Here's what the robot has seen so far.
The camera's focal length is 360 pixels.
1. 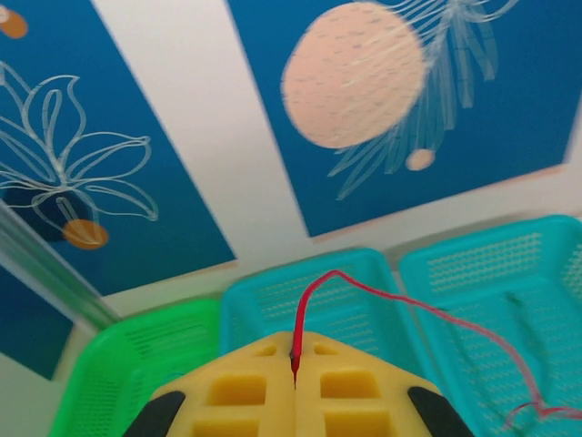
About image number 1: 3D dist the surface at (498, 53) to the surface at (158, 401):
51.1 cm
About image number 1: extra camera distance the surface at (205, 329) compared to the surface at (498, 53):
18.3 cm
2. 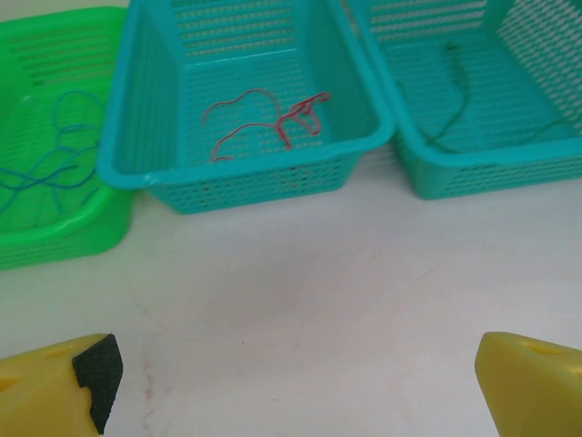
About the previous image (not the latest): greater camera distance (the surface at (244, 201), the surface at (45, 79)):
The surface at (244, 201)
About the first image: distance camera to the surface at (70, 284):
56.5 cm
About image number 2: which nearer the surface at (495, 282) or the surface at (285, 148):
The surface at (495, 282)
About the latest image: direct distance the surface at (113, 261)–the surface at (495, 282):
38.2 cm
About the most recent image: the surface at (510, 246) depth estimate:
34.8 cm
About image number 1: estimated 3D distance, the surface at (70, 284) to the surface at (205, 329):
22.7 cm
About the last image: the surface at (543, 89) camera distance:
44.2 cm
